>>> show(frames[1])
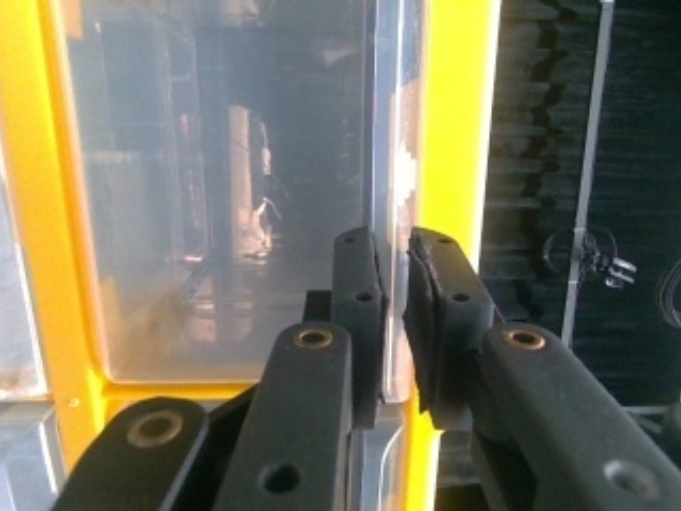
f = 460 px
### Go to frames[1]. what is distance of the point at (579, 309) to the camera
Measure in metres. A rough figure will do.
1.9

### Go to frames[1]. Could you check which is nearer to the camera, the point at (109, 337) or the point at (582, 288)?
point at (109, 337)

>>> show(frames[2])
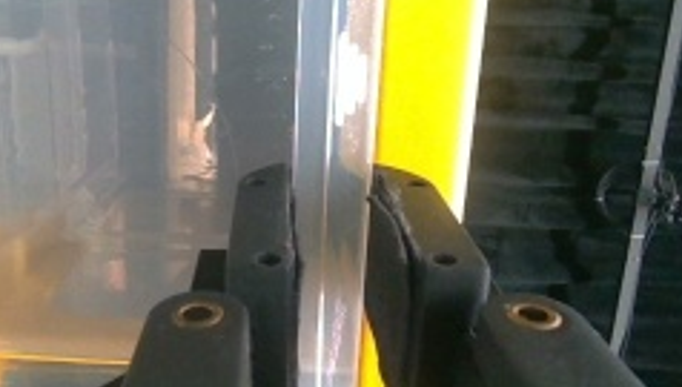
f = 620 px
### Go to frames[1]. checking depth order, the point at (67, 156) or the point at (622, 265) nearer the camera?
point at (67, 156)

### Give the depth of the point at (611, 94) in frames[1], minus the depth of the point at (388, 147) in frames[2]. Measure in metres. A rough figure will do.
1.7

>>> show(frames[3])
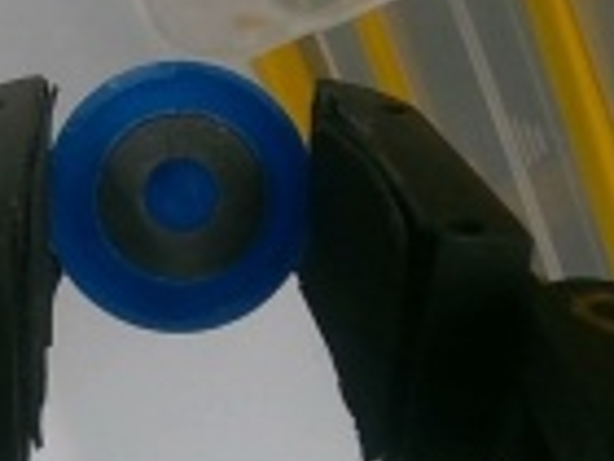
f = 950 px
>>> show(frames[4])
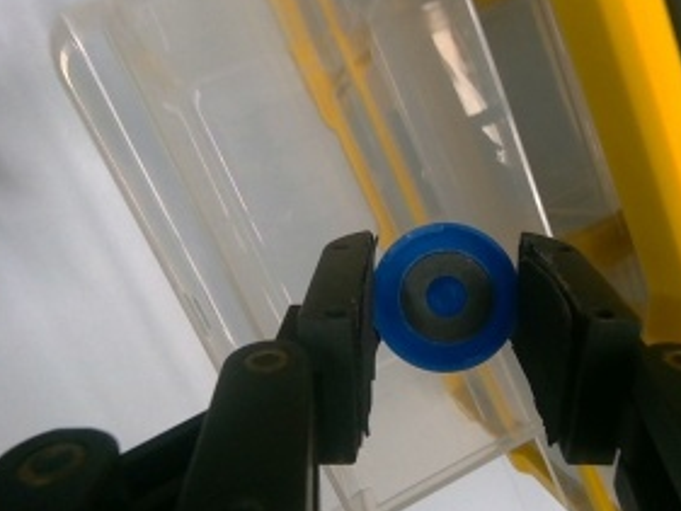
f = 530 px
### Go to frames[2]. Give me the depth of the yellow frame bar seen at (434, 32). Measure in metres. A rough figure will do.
0.1

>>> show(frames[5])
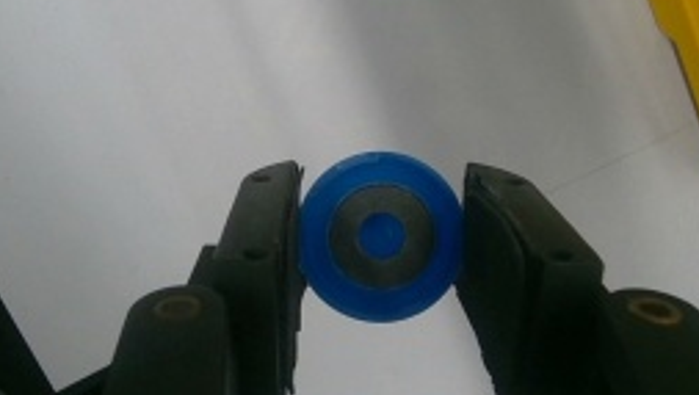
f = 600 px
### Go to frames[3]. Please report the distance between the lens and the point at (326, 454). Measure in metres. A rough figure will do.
0.5

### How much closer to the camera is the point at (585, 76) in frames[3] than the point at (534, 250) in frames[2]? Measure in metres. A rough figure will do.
1.7

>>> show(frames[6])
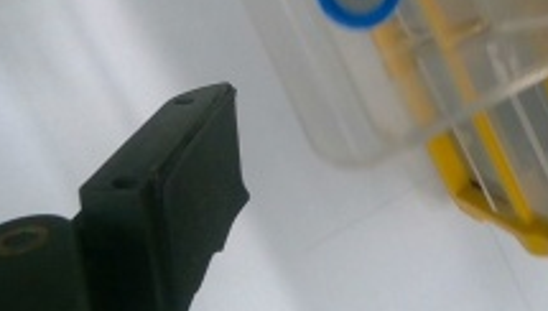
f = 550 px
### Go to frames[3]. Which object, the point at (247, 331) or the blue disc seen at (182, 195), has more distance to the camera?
point at (247, 331)

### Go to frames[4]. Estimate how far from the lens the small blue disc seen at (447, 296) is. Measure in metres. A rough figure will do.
0.1

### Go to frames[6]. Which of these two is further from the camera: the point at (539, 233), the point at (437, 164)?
point at (437, 164)

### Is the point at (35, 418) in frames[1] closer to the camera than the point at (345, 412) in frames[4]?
Nope.

